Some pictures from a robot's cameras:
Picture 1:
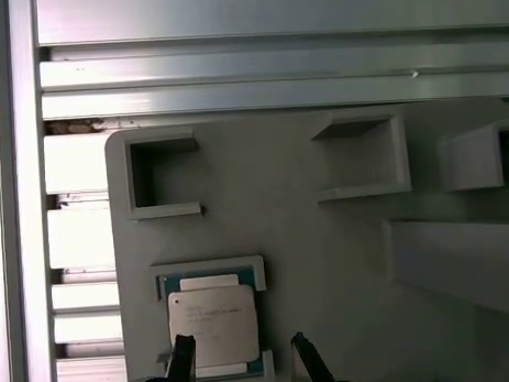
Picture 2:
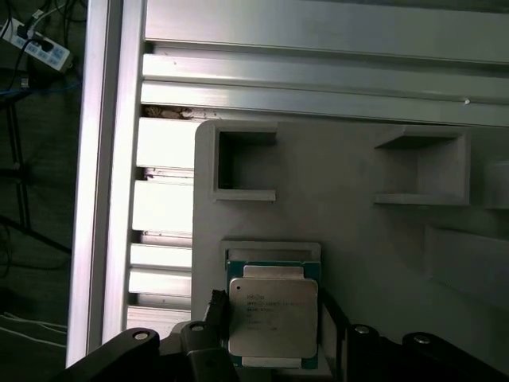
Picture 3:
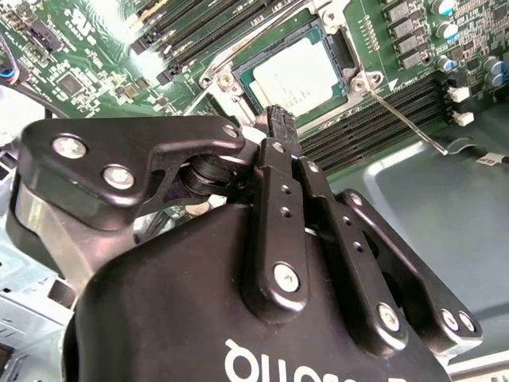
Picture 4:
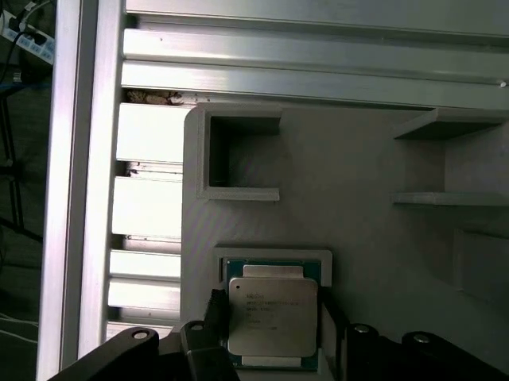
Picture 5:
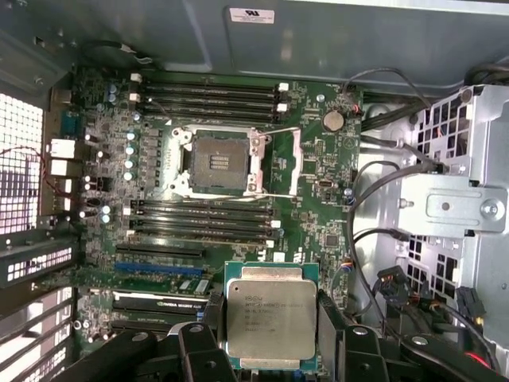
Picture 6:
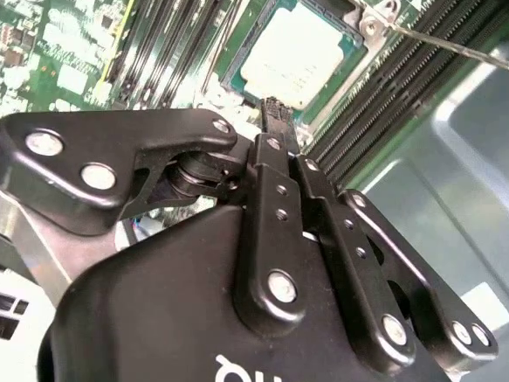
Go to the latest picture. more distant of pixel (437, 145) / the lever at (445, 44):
pixel (437, 145)
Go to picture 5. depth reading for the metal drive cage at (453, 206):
0.245 m
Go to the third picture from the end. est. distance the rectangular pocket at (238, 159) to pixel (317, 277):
0.071 m
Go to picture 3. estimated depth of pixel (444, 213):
0.193 m
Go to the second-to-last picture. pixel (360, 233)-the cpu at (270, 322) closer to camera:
the cpu at (270, 322)
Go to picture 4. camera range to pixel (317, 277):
0.154 m
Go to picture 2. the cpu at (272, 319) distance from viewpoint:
0.150 m
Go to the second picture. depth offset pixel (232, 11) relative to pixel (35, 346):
-0.864 m
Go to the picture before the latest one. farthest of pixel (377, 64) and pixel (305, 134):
pixel (305, 134)
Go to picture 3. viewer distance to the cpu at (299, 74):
0.195 m
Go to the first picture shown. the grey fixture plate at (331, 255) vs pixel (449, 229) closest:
pixel (449, 229)
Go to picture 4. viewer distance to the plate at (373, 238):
0.161 m
